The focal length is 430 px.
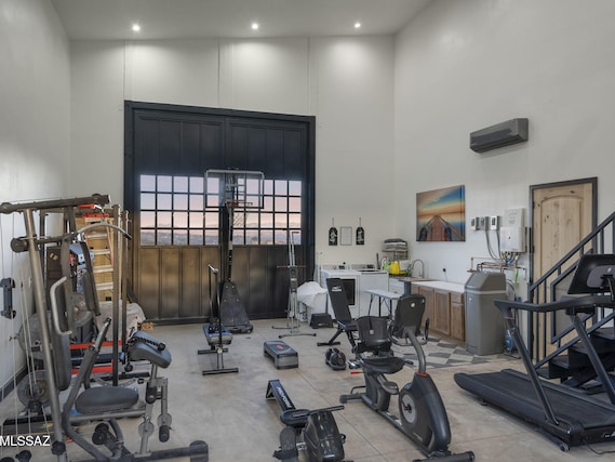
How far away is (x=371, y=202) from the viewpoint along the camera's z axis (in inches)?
358

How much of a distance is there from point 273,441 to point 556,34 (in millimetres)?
5858

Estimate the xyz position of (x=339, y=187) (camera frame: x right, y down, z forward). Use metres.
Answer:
(0.67, -0.90, 8.94)

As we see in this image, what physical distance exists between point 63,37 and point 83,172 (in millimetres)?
2204

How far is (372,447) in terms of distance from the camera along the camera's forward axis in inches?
131

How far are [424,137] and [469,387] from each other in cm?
513

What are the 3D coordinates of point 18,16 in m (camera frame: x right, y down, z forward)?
(-3.26, -2.42, 4.82)

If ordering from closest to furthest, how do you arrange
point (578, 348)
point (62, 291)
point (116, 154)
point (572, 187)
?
point (62, 291), point (578, 348), point (572, 187), point (116, 154)

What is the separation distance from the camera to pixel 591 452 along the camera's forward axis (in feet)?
10.8

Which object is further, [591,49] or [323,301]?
[323,301]

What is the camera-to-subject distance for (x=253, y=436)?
11.5 ft

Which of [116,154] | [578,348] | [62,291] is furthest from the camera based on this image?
[116,154]

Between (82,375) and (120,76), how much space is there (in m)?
6.45

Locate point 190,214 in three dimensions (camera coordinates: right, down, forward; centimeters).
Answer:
(-221, -31, 814)

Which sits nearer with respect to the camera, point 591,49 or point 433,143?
point 591,49

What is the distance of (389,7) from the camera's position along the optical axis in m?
7.81

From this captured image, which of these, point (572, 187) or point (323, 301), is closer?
point (572, 187)

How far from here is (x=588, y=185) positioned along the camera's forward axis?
514 centimetres

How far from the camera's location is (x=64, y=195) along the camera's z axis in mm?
7139

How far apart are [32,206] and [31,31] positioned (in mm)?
3801

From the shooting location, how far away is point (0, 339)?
418 cm

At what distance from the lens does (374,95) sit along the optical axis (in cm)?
909

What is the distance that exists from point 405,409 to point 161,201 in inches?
238
